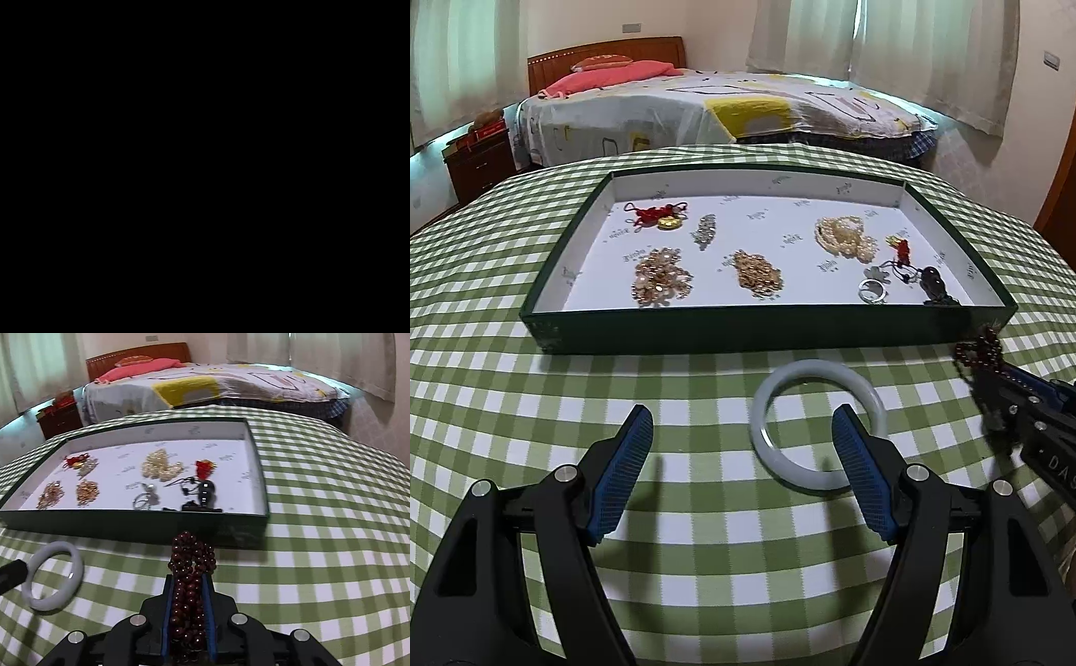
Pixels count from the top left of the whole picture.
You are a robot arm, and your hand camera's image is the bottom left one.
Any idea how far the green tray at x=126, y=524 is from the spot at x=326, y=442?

358mm.

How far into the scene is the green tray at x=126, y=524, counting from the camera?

143mm.

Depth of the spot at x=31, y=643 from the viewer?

80mm.

